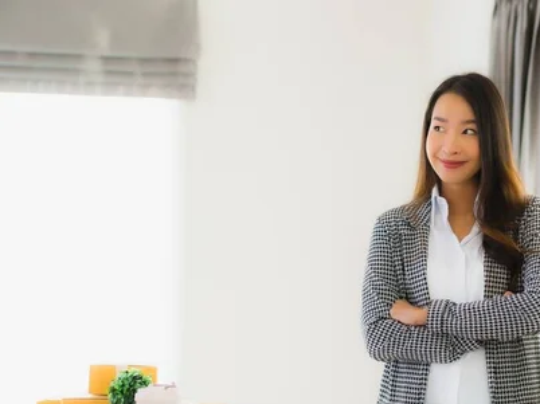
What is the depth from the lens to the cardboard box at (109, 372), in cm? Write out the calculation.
Opposite edges: (88, 379), (157, 379)
True size across the line of sight ≈ 12.8 cm
Apparent size = 157 - 88 = 69 px
Focal length ≈ 1140 px
Distance = focal length · true size / apparent size = 1140 · 12.8 / 69 = 211.5 cm
